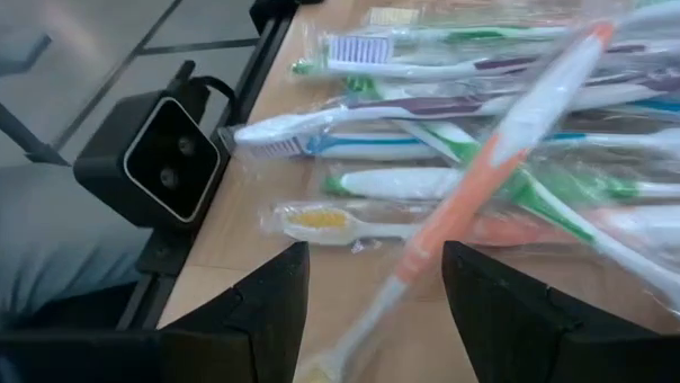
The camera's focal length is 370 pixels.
<question>How far are the spot at (89,315) and the spot at (220,152) from each other (millimeters)?</question>
<answer>474 mm</answer>
<question>How far does the spot at (89,315) lie from the point of view of this shot (millimeters)?</question>
<answer>512 mm</answer>
<question>What is the true 3D distance from the spot at (259,131) to the spot at (452,264) (millimeters)?</question>
<answer>100 mm</answer>
<question>Is the spot at (377,235) less than 320 mm from the camera? Yes or no?</question>
<answer>yes</answer>
<question>Estimate depth: the spot at (519,151). [millimeters]</question>
<answer>121 mm</answer>
<question>Find the depth of the spot at (452,264). [millimeters]</question>
<answer>98 mm</answer>
<question>The spot at (400,34) or the spot at (259,131): which one is farther away from the camera?</question>
<answer>the spot at (400,34)</answer>
<question>The spot at (220,152) — depth (millimeters)?</question>
<answer>196 mm</answer>
